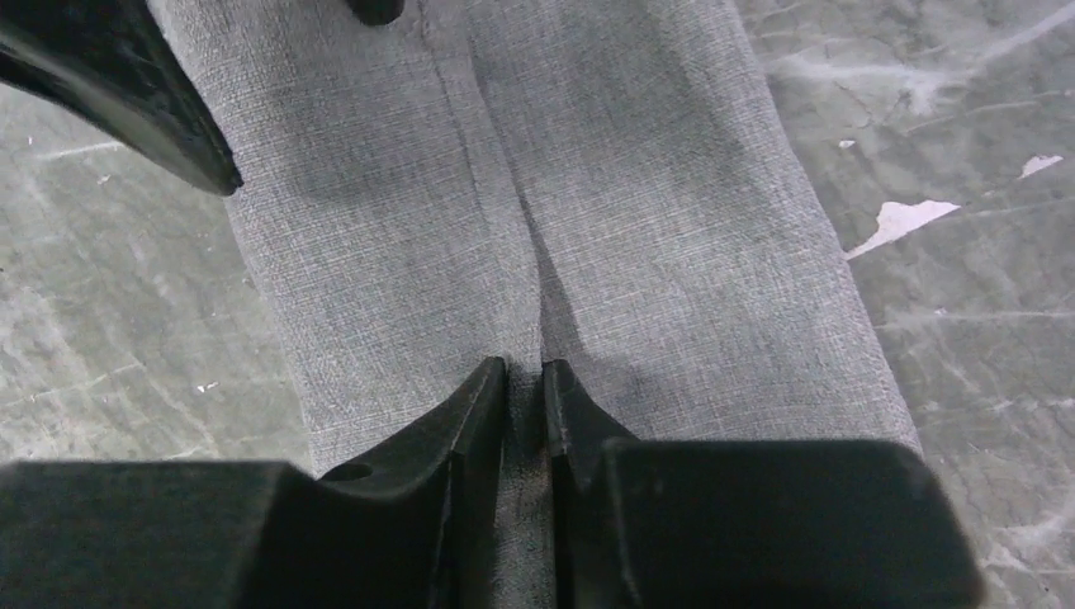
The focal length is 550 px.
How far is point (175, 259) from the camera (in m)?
0.175
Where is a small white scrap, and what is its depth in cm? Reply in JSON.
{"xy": [901, 218], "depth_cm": 15.3}
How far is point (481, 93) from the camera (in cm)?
15.4
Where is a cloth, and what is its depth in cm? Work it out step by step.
Position in the image: (524, 197)
Endpoints: (279, 332), (780, 127)
Apparent size = √((780 - 279)² + (332 - 127)²) = 541 px
True size ≈ 14.6 cm
Depth = focal length · true size / apparent size = 550 · 14.6 / 541 = 14.8 cm
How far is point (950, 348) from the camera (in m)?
0.152
